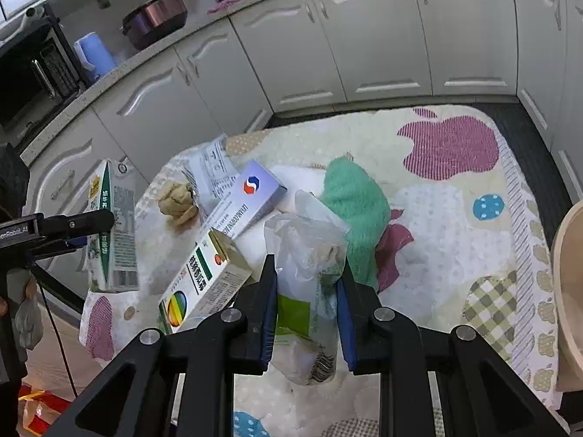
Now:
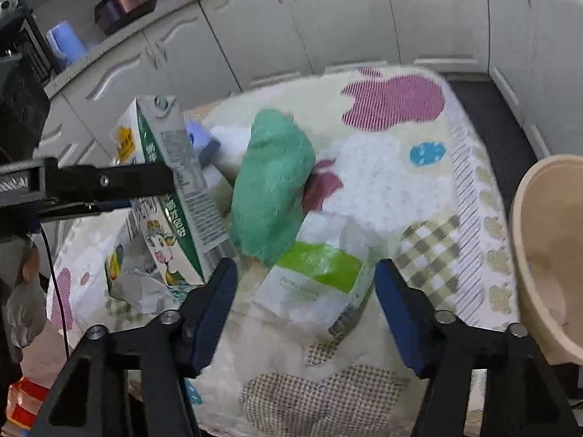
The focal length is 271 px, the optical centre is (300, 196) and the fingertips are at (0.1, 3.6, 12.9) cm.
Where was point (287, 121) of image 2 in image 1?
[365, 175]
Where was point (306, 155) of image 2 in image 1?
[384, 211]
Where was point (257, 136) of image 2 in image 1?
[335, 190]
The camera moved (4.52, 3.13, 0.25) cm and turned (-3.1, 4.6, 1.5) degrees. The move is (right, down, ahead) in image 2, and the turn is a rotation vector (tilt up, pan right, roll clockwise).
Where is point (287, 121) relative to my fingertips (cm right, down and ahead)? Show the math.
In image 1: (365, 175)
Lens distortion: small
With the camera's turn undone = (365, 175) rotated by (3.1, -4.6, -1.5) degrees = (342, 159)
Disparity in x = 342 − 287 = 55 px
Pixels from centre = 342 − 300 = 42 px
Depth = (focal length × move right − pixels from centre × move ahead) / disparity = (271 × 4.52 − 42 × 0.25) / 55 = (1224.92 − 10.5) / 55 = 1214.42 / 55 = 22.1 cm
Right of the camera ≈ -1.1 cm
Down from the camera ≈ -6.3 cm
From the fingertips = (right, down, depth) − fingertips = (-1.1, -6.3, 22.1) − (0.1, 3.6, 12.9) = (-1.2, -9.9, 9.2) cm
Would the fingertips close on that exact spot? no
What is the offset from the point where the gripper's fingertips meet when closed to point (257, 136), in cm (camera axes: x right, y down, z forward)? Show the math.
In image 1: (335, 190)
Lens distortion: small
With the camera's turn undone = (335, 190) rotated by (3.1, -4.6, -1.5) degrees = (313, 175)
Disparity in x = 313 − 257 = 56 px
Pixels from centre = 313 − 300 = 13 px
Depth = (focal length × move right − pixels from centre × move ahead) / disparity = (271 × 4.52 − 13 × 0.25) / 56 = (1224.92 − 3.25) / 56 = 1221.67 / 56 = 21.8 cm
Right of the camera = (x − centre x) × depth / focal length = (257 − 300) × 21.8 / 271 = -3.5 cm
Down from the camera = (y − centre y) × depth / focal length = (136 − 196) × 21.8 / 271 = -4.8 cm
From the fingertips = (right, down, depth) − fingertips = (-3.5, -4.8, 21.8) − (0.1, 3.6, 12.9) = (-3.6, -8.4, 8.9) cm
Would the fingertips close on that exact spot? no
